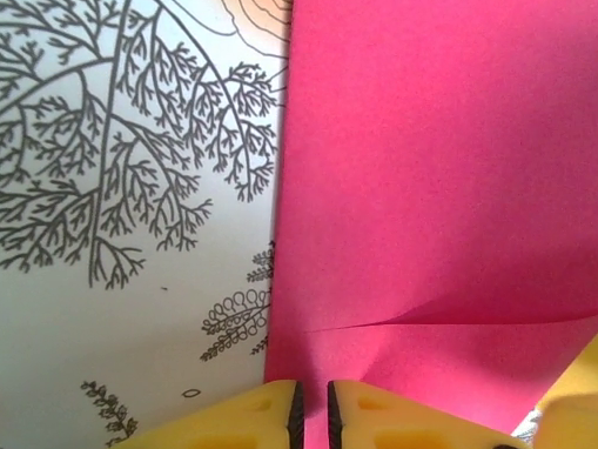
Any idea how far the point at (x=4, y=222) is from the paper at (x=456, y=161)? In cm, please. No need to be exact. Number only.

9

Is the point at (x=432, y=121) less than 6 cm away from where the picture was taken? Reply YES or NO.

NO

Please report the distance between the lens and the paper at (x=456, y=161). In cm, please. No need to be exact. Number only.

10

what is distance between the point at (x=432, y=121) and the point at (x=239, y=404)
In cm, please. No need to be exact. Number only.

7

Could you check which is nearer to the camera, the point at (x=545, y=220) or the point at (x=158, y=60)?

point at (x=158, y=60)

